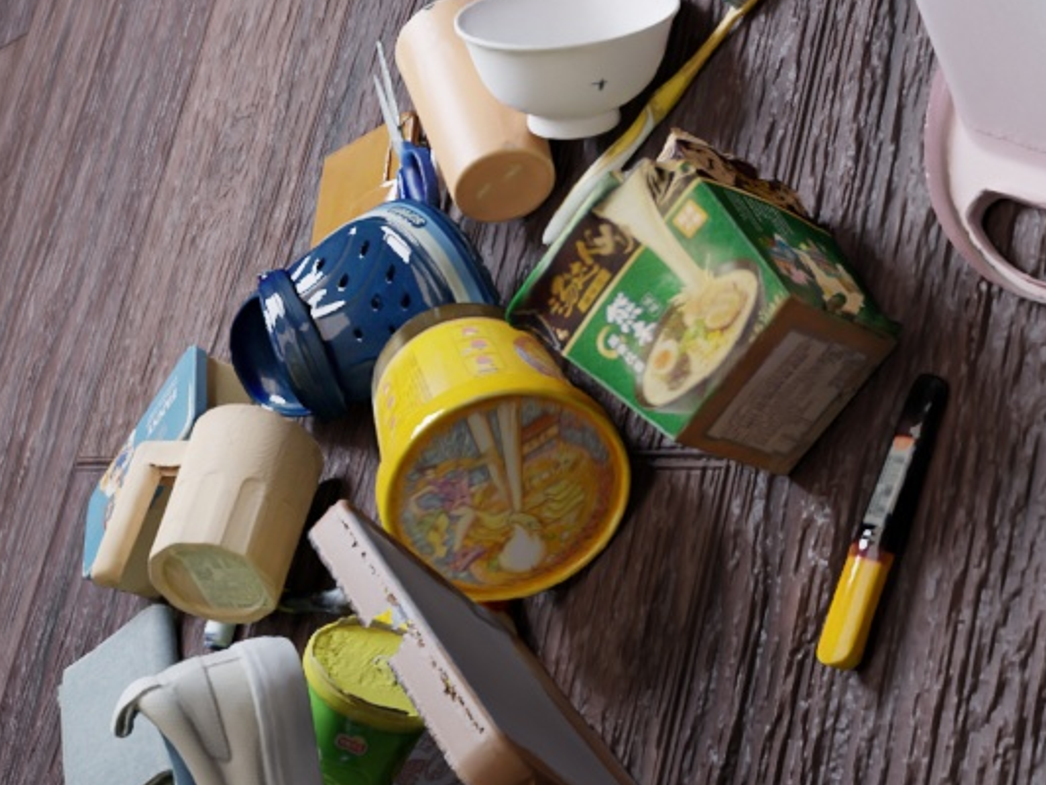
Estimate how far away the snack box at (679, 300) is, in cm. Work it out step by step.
Opposite edges: (586, 207), (839, 413)
Real size ≈ 13.9 cm
Apparent size = sqrt((839 - 586)^2 + (413 - 207)^2) = 326 px
Focal length ≈ 1800 px
Distance = focal length * real size / apparent size = 1800 * 13.9 / 326 = 76.7 cm
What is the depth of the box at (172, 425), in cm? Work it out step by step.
Opposite edges: (215, 356), (106, 587)
Real size ≈ 16.9 cm
Apparent size = sqrt((215 - 106)^2 + (587 - 356)^2) = 255 px
Distance = focal length * real size / apparent size = 1800 * 16.9 / 255 = 119.3 cm
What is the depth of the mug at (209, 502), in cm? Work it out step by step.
Opposite edges: (257, 404), (187, 614)
Real size ≈ 13.2 cm
Apparent size = sqrt((257 - 187)^2 + (614 - 404)^2) = 221 px
Distance = focal length * real size / apparent size = 1800 * 13.2 / 221 = 107.5 cm
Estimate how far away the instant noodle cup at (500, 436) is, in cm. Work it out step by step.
Opposite edges: (487, 306), (487, 603)
Real size ≈ 14.6 cm
Apparent size = 603 - 306 = 297 px
Distance = focal length * real size / apparent size = 1800 * 14.6 / 297 = 88.5 cm
